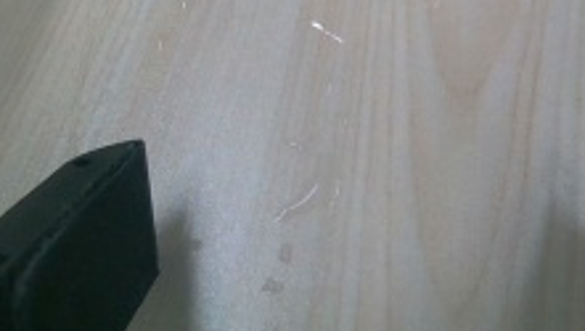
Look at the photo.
Measure how far point 575,67 and point 80,239 are from each other. (in millimetres) A rough figure will do. Just the number.
101
which of point 80,239 and point 316,33 does the camera see from farther away
point 316,33
Quick sanity check: point 575,67 more than 200 mm out from the camera?
No
Tell me how far into the scene point 448,1 sits, measured from the camera. (in millimetres) A rough figure will do. Just the number.
126
Which one is more in the foreground, point 88,289 or point 475,88?
point 88,289
Does point 191,107 lie beyond 200 mm of the camera?
No
In three-dimensional space, how far apart are point 88,289 and point 316,33 (millimetres)? A rough figure will do. Just the number.
74
